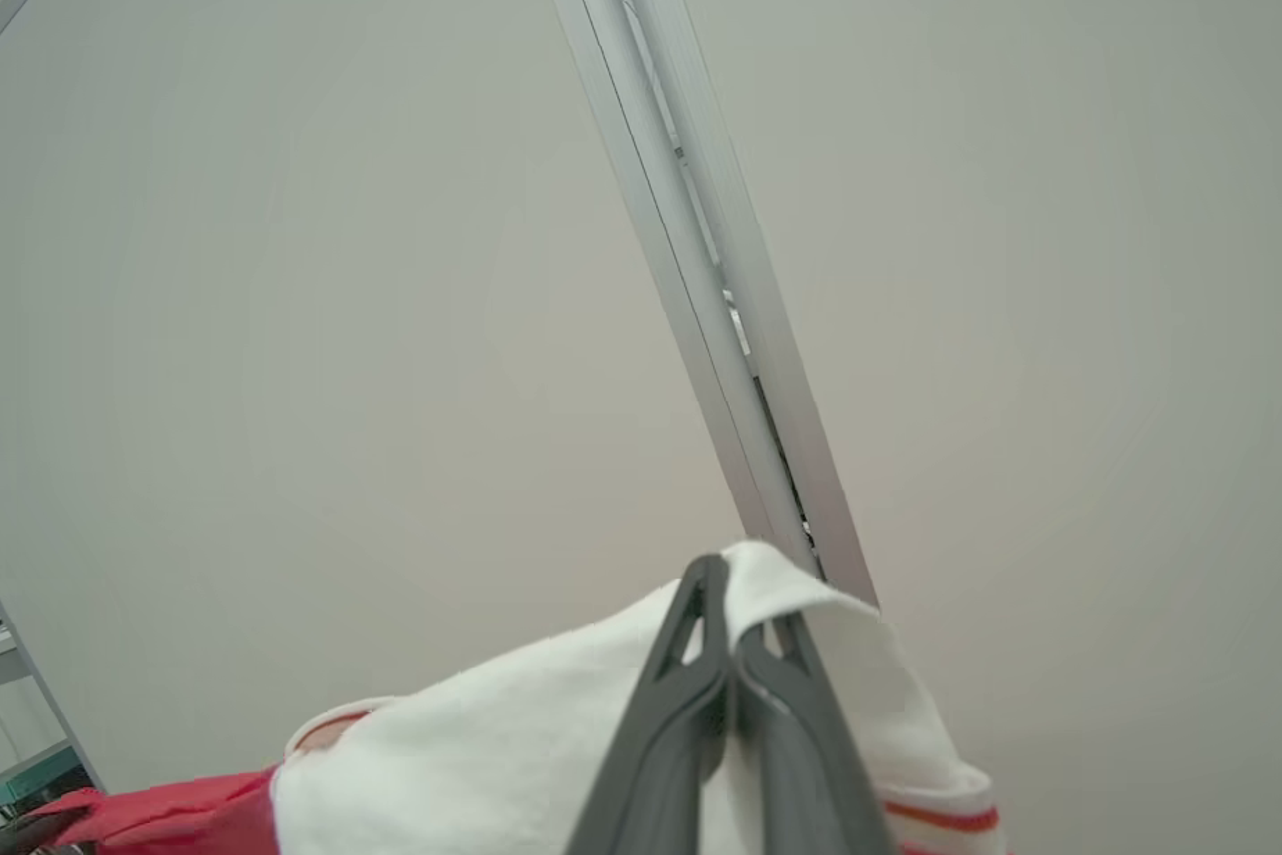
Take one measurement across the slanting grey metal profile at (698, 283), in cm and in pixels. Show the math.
Physical size ≈ 7.2 cm
Edge pixels: (661, 296), (769, 261)
Size in pixels = √((769 - 661)² + (296 - 261)²) = 114 px
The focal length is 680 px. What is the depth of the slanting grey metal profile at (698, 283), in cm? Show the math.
Depth = focal length × physical size / size in pixels = 680 × 7.2 / 114 = 42.9 cm
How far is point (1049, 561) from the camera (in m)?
0.39
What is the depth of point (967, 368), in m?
0.38
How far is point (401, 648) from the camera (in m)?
0.62
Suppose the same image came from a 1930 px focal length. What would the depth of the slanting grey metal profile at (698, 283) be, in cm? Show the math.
Depth = focal length × physical size / size in pixels = 1930 × 7.2 / 114 = 121.9 cm
